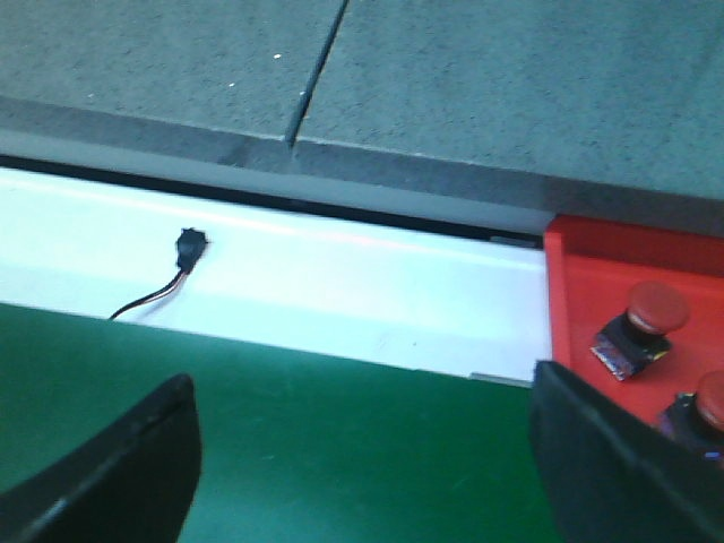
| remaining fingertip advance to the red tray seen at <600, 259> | 0.35 m |
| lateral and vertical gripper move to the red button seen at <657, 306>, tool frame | 0.19 m to the right / 0.09 m down |
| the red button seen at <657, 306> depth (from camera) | 0.37 m |
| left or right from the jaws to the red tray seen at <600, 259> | right |
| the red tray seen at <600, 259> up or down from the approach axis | down |
